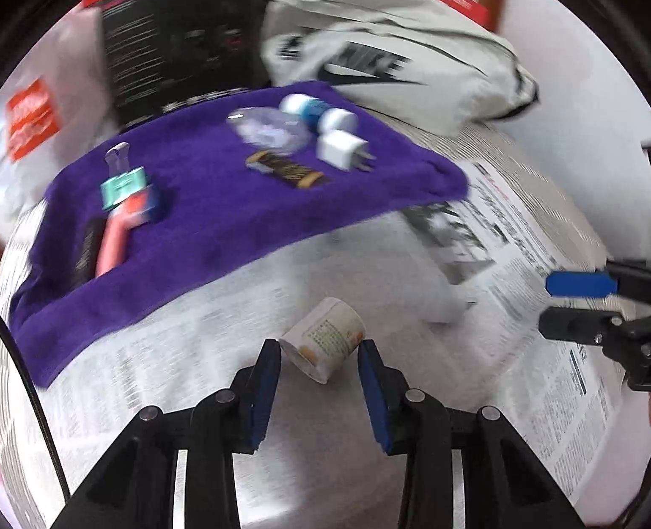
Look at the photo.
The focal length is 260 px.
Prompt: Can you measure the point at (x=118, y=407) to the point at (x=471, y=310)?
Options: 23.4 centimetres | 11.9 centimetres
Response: 23.4 centimetres

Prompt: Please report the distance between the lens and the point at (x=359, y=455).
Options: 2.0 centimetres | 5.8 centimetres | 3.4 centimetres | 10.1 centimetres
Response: 10.1 centimetres

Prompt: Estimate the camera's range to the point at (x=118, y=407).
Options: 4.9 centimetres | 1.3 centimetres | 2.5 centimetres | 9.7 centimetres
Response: 9.7 centimetres

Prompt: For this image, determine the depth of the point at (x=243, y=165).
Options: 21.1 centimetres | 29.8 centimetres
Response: 21.1 centimetres

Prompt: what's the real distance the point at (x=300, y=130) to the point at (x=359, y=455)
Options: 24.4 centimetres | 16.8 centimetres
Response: 24.4 centimetres

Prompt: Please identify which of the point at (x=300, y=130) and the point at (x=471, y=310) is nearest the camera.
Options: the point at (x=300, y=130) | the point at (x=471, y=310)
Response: the point at (x=471, y=310)

